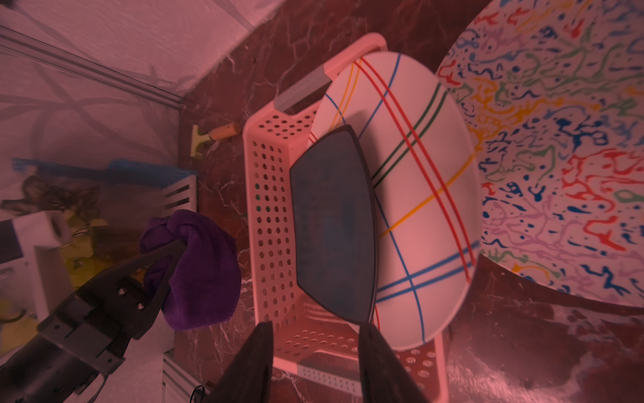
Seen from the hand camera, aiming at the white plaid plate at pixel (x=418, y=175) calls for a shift up.
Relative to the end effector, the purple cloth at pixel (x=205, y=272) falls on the left.
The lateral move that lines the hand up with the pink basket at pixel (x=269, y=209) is 2.8 inches left.
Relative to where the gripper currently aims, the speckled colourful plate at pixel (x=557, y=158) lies 7.5 inches right and 1.4 inches up.
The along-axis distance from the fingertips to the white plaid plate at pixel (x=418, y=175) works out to 3.7 inches.
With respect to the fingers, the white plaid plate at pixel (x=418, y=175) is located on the right.
